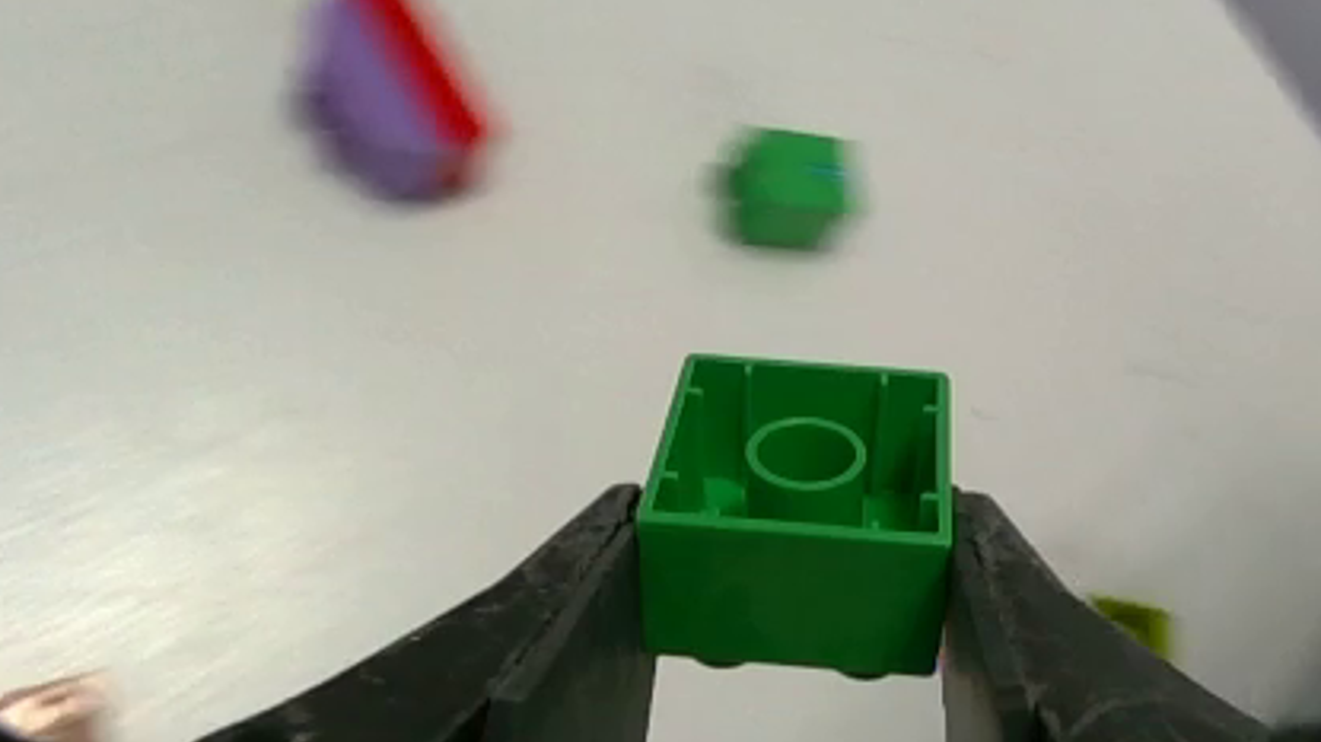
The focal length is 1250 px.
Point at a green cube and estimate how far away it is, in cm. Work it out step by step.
Pixel: (794, 527)
Edge pixels: (645, 505), (950, 527)
Span in the image = sqrt((950 - 645)**2 + (527 - 505)**2) = 306 px
Real span ~ 3.2 cm
Depth = focal length * real span / span in the image = 1250 * 3.2 / 306 = 13.1 cm
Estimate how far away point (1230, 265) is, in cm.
60.6
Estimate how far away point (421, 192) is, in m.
0.41
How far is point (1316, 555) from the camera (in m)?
0.56
